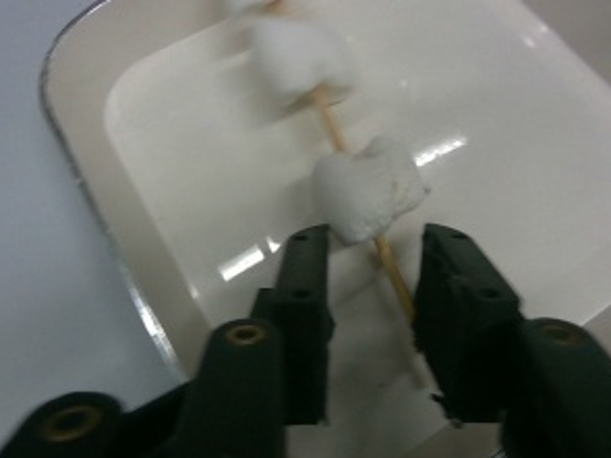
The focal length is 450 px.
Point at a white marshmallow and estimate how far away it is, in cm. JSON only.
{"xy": [301, 52], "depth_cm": 11.4}
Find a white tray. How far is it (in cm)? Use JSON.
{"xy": [572, 139], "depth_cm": 12.8}
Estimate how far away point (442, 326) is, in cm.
8.0
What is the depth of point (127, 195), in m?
0.12
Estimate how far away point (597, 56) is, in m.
0.13
